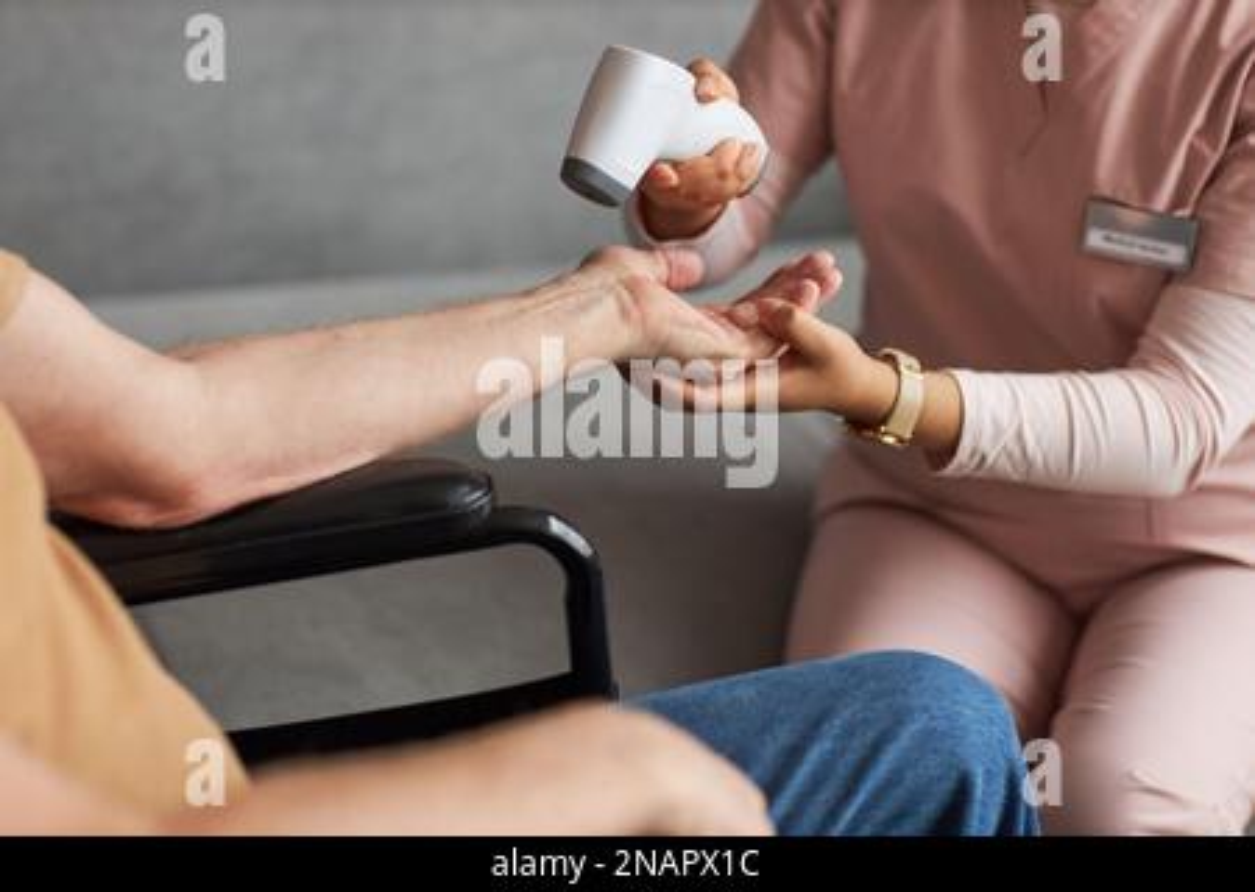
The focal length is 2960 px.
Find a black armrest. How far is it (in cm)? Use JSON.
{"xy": [347, 544], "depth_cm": 159.5}
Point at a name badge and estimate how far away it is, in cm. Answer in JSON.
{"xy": [1139, 235], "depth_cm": 184.7}
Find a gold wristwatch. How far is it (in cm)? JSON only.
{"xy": [902, 402], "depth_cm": 176.6}
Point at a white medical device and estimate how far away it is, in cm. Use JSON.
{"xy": [645, 124], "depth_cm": 172.7}
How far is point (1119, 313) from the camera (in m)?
1.89
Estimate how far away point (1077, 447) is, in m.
1.79
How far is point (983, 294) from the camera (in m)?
1.94
